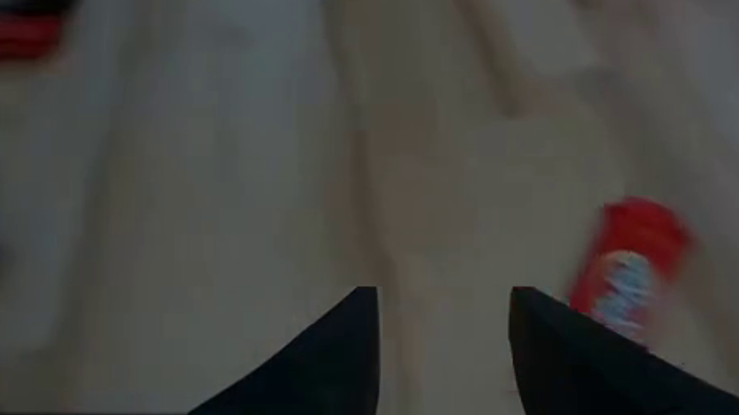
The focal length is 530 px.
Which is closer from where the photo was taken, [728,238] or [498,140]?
[728,238]

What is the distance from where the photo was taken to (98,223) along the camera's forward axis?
0.253 m

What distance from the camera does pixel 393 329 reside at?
203 millimetres

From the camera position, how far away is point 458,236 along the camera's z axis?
224 mm

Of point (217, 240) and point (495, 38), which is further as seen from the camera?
point (495, 38)

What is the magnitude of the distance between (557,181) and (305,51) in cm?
16.4

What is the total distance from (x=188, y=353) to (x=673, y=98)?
0.254m

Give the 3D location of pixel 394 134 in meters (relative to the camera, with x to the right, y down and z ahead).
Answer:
(0.013, -0.036, 0.264)

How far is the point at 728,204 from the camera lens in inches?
8.54

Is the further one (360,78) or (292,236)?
(360,78)

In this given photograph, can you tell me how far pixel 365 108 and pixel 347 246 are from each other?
0.085 meters

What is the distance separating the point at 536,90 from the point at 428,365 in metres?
0.157

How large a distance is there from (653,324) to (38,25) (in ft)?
1.245

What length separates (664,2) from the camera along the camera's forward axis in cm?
30.3

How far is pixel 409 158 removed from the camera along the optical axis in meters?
0.254

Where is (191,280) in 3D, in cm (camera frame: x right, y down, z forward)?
(-7.5, 3.1, 22.8)

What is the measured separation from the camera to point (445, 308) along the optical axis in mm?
205

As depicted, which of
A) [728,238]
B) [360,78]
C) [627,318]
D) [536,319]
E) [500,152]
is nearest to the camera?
[536,319]

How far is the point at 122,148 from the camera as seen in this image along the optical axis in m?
0.281

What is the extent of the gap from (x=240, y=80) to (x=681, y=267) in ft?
0.788

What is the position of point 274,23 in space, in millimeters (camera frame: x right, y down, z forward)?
(-58, -113, 332)

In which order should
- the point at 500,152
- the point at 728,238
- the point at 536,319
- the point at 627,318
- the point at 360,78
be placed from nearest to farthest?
the point at 536,319
the point at 627,318
the point at 728,238
the point at 500,152
the point at 360,78

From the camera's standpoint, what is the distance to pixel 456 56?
295mm
